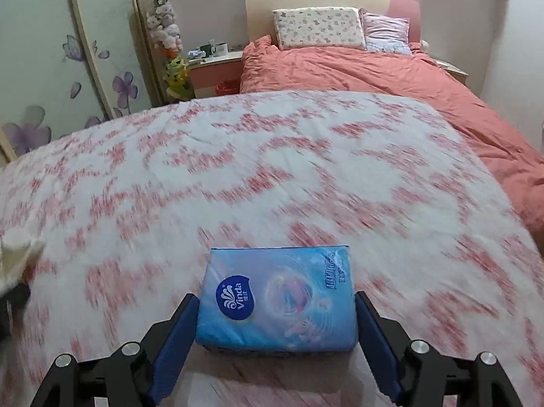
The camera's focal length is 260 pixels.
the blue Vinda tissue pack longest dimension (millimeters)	65
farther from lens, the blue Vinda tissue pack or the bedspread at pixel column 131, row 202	bedspread
